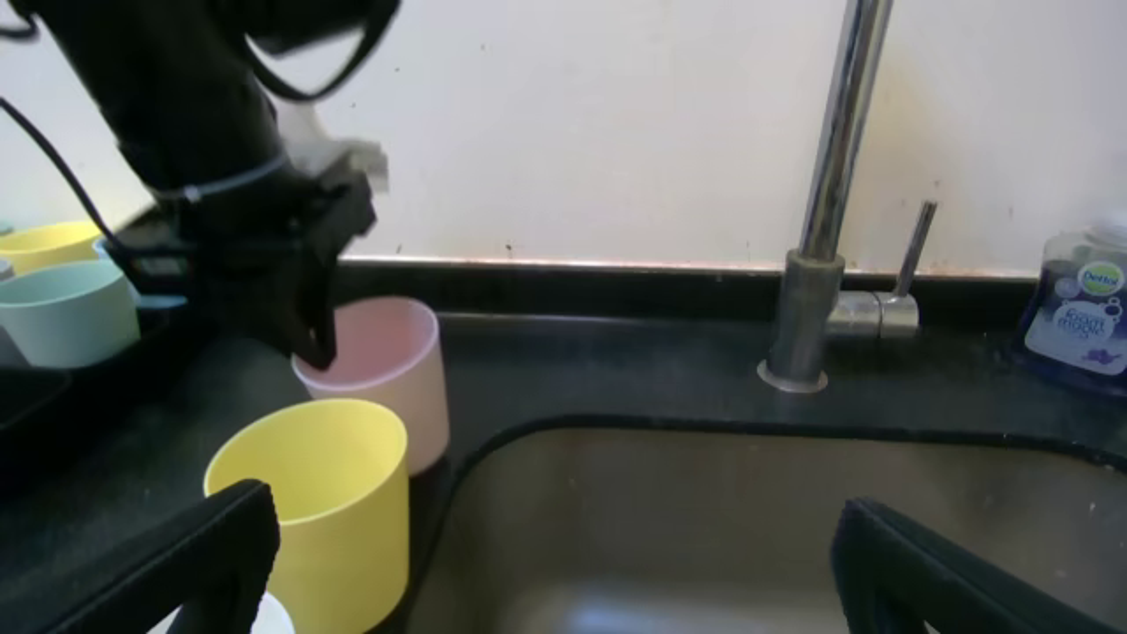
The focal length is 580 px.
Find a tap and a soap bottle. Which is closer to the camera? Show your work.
Tap: pixel (828, 229), depth ≈ 36.3 cm
Soap bottle: pixel (1083, 326), depth ≈ 40.1 cm
Depths: 36.3 < 40.1
Closer to the camera: tap
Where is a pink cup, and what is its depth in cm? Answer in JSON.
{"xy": [383, 381], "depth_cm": 28.3}
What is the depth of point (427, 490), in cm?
32.1
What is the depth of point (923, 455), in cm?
37.0
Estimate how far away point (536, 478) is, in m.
0.382
